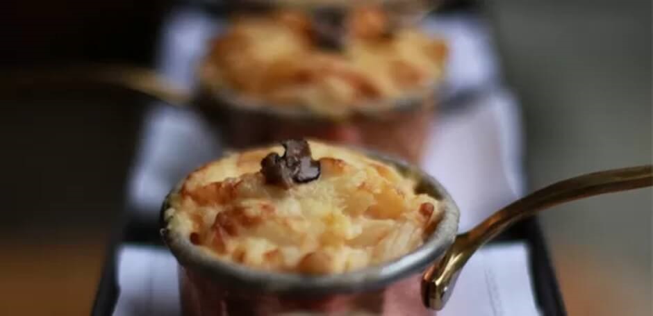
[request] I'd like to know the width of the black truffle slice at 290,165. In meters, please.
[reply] ~0.018 meters
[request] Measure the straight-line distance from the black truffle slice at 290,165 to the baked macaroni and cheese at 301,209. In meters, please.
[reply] ~0.016 meters
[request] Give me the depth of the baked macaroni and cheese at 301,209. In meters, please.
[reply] ~0.449 meters
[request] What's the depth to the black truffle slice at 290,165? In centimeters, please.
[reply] ~45.8 centimeters
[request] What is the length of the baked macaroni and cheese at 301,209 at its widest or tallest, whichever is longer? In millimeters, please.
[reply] ~84 millimeters
